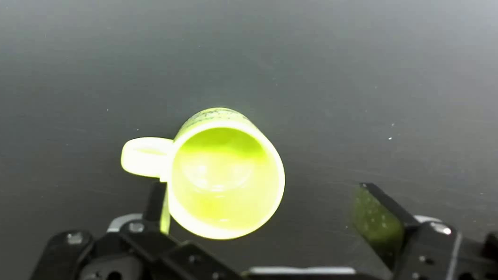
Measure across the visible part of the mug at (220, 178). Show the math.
True size: about 8.5 cm
Endpoints: (176, 135), (265, 222)
Apparent size = sqrt((265 - 176)^2 + (222 - 135)^2) = 124 px
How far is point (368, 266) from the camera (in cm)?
35.6
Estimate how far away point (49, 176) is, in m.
0.340
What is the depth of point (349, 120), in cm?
32.0
